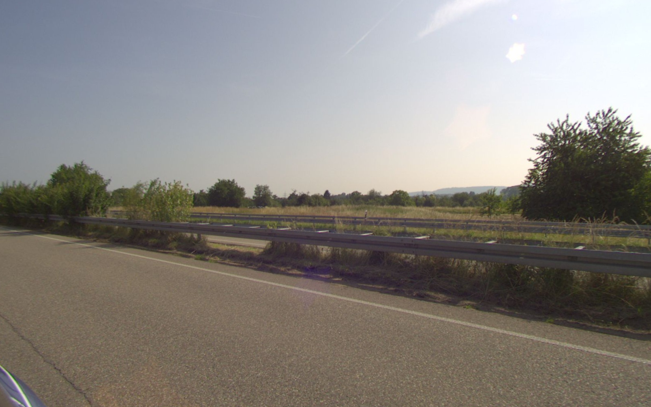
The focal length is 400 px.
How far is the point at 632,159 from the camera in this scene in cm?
3420

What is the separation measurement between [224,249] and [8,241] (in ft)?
34.0

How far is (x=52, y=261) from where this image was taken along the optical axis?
10.2 m

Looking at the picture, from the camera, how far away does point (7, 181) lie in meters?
34.4

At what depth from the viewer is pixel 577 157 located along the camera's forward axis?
32.9m

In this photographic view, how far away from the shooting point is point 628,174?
33.6m

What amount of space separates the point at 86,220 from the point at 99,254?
9.42 m

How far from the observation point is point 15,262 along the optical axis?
10283 mm

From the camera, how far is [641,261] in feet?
16.4

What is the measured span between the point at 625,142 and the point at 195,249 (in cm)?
3838

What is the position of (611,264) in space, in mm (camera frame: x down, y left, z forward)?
(769, -3743, 5169)

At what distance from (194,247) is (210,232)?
1.13m

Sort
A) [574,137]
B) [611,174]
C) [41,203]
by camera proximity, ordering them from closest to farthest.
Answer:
[41,203], [611,174], [574,137]

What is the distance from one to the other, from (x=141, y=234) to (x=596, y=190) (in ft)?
112

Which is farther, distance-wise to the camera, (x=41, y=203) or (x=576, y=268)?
(x=41, y=203)

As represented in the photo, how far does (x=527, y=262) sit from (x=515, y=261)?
173 mm

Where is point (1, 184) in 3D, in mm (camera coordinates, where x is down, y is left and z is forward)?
(-1578, 27075, 34961)

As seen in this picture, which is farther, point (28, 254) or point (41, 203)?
point (41, 203)

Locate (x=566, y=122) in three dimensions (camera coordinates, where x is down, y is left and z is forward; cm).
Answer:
(-757, -2309, 3773)

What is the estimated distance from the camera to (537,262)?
579 cm

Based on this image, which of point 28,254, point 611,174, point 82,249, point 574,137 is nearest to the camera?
point 28,254

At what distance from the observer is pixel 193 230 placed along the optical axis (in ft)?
41.7

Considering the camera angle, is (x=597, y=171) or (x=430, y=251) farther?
(x=597, y=171)
